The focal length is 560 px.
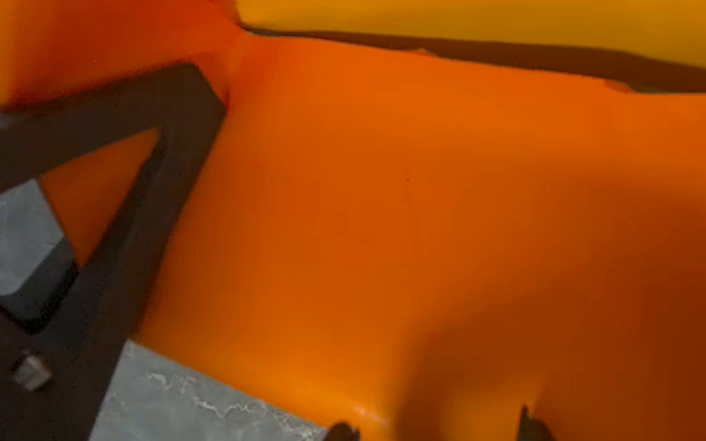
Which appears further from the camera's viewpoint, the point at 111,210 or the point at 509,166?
the point at 111,210

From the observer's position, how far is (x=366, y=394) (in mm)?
115

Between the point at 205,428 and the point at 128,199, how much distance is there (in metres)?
0.187

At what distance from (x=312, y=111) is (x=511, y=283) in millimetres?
57

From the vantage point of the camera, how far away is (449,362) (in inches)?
4.32

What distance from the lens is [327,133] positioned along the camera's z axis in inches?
5.02

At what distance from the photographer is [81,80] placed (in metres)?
0.122

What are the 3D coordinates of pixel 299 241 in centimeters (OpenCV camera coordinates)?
(-1.0, 0.3, 12.6)

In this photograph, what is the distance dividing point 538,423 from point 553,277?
0.081ft

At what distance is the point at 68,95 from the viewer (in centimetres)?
12.1

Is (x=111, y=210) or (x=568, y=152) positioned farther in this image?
(x=111, y=210)

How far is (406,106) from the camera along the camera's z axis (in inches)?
4.70

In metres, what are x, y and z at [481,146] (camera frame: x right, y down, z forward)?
(0.027, -0.014, 0.112)

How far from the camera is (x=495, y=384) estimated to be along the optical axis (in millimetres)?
106

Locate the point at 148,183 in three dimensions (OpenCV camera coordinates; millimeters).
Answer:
(-44, -9, 135)

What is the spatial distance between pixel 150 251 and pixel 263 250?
0.088 ft

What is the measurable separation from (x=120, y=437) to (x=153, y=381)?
0.030m

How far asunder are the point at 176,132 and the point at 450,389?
8.0 cm

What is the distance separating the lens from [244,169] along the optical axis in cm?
13.6

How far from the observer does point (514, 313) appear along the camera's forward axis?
106 millimetres
